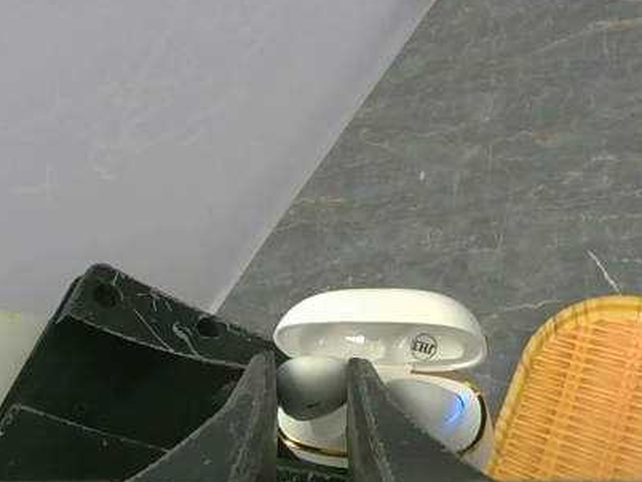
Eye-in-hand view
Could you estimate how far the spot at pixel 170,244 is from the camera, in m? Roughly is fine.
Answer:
0.72 meters
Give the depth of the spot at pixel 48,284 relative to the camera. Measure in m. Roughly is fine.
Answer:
0.63 meters
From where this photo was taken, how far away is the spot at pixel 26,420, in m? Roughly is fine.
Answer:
0.16 meters
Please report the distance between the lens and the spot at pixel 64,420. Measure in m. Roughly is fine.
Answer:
0.16 meters
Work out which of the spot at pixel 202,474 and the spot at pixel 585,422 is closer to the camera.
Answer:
The spot at pixel 202,474
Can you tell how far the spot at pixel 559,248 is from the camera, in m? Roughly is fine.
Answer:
0.50 meters
